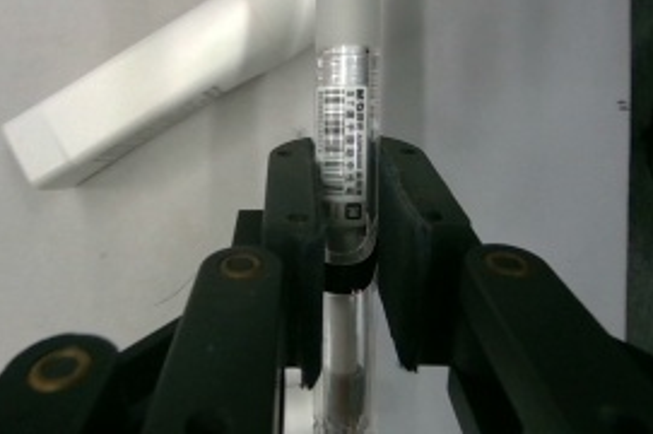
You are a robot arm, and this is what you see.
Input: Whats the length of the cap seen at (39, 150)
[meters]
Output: 0.019 m
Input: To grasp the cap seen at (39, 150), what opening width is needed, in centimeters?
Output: 1.0 cm
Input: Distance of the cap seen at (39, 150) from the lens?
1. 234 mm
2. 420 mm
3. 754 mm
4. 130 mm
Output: 4.
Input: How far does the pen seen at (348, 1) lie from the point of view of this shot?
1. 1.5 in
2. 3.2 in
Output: 2.
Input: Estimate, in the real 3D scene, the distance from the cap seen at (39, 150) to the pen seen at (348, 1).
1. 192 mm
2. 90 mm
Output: 2.
